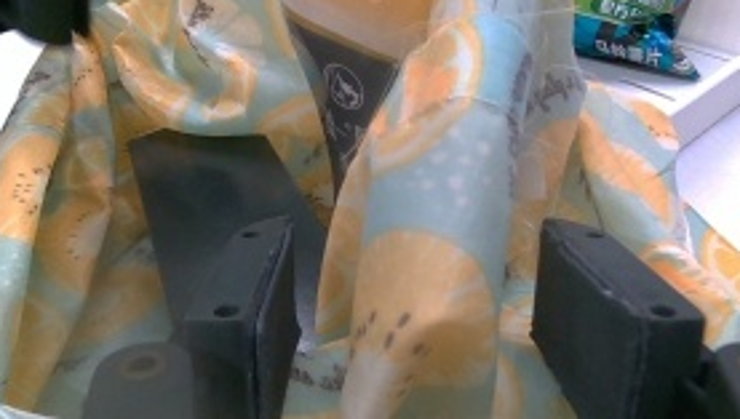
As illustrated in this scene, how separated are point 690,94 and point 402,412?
0.699 feet

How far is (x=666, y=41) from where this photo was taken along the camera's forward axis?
0.299 meters

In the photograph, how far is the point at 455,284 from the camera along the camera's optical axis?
74 mm

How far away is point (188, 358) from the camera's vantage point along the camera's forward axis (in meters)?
0.068

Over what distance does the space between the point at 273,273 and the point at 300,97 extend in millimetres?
118

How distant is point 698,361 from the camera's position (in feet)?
0.234

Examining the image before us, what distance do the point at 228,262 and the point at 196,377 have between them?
20 millimetres

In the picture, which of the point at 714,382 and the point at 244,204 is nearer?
the point at 714,382

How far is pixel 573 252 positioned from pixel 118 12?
0.182 m

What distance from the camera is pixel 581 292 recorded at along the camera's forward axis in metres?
0.085

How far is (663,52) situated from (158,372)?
0.306m

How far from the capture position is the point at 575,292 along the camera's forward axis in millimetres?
87

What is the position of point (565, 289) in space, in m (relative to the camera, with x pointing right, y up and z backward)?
(0.030, -0.013, -0.090)

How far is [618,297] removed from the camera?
7.7 cm

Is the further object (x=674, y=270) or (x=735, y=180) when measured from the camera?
(x=735, y=180)

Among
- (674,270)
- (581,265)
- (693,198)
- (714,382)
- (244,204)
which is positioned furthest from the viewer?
(693,198)

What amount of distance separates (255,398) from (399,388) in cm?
1.9

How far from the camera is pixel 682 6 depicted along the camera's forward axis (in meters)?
0.305

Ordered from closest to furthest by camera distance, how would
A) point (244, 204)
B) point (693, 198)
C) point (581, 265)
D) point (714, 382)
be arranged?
point (714, 382) < point (581, 265) < point (244, 204) < point (693, 198)

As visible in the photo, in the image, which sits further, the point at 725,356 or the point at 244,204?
the point at 244,204

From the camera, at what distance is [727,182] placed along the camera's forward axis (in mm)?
247

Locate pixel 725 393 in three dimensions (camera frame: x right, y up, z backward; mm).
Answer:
(39, -20, -63)

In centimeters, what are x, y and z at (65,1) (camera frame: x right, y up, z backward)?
(-8.9, 6.1, -16.9)
